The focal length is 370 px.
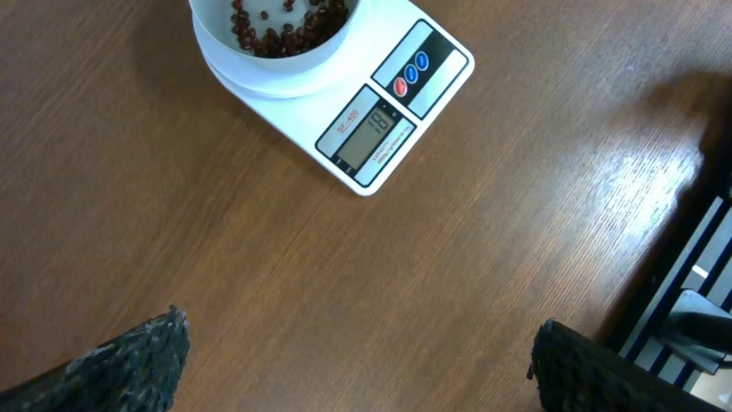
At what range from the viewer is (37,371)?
302 mm

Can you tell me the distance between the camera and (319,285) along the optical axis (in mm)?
308

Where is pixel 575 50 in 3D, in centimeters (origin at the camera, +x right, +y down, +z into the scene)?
(18.7, -14.0, 33.0)

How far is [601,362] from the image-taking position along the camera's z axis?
7.3cm

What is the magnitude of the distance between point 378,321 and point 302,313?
63 millimetres

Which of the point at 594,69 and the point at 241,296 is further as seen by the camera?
the point at 594,69

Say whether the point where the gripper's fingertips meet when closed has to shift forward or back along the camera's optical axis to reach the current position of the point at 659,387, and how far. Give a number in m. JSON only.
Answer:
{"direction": "back", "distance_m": 0.033}

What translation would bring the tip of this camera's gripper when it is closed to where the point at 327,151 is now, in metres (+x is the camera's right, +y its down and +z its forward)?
(-0.030, -0.078, 0.203)

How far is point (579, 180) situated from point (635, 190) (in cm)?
4.9

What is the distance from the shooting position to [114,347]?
0.071 meters

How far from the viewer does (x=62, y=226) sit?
1.032 ft

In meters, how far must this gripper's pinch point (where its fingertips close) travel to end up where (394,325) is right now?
0.221

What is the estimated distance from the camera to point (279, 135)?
0.321 metres

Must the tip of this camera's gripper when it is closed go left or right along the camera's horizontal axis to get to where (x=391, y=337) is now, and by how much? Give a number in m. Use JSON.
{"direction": "right", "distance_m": 0.021}

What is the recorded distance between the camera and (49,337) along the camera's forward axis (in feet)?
1.000

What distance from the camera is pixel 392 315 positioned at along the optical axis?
0.306 metres

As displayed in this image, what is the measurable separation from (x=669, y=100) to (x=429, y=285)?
10.61 inches

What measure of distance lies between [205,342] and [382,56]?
0.908 feet

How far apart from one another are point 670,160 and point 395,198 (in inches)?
9.57

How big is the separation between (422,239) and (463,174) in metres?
0.066

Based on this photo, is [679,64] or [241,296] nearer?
[241,296]

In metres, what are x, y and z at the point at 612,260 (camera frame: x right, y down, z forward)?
(0.208, 0.045, 0.311)

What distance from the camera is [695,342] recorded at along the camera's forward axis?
0.275m

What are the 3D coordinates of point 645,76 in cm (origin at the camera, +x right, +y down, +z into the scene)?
(24.8, -11.7, 32.7)

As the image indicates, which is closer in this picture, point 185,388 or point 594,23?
point 185,388
